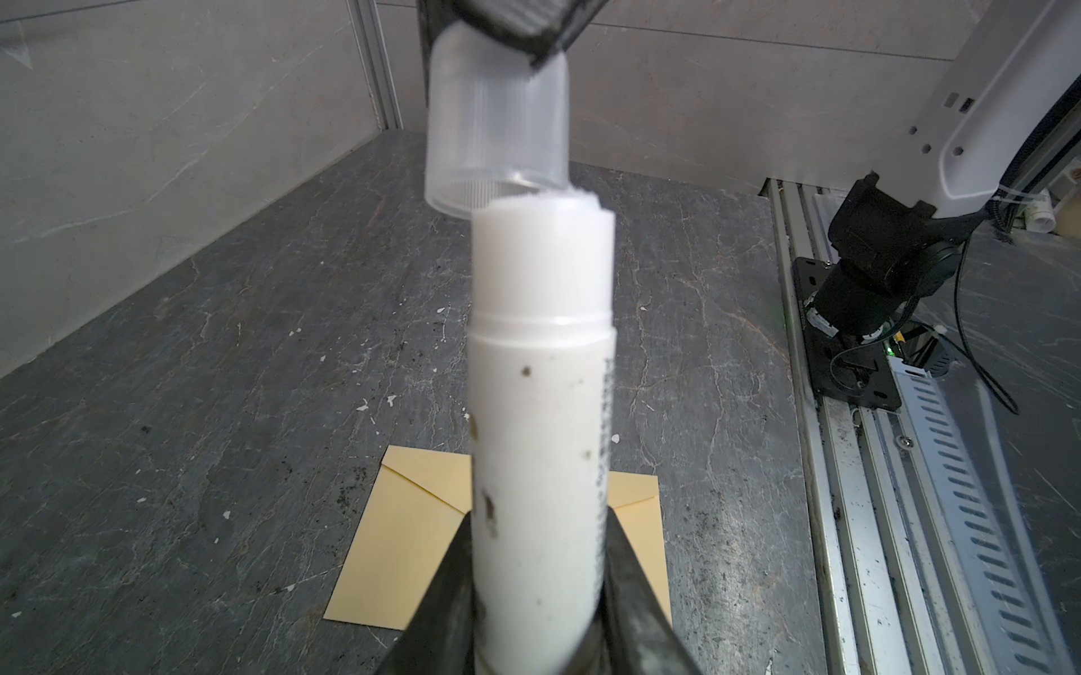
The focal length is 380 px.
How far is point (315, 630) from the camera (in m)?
0.236
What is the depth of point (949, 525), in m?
0.280
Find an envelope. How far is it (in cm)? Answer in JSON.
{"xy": [422, 493], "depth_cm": 28.8}
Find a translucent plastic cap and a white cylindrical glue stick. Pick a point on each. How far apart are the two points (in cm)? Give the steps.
Translucent plastic cap: pixel (497, 106), depth ≈ 5.8 cm
White cylindrical glue stick: pixel (542, 333), depth ≈ 5.4 cm
Difference across the image ≈ 3.3 cm
Depth difference = 5.8 − 5.4 = 0.4 cm
Distance = √(difference across the image² + depth difference²) = √(3.3² + 0.4²) = 3.3 cm
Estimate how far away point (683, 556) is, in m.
0.266
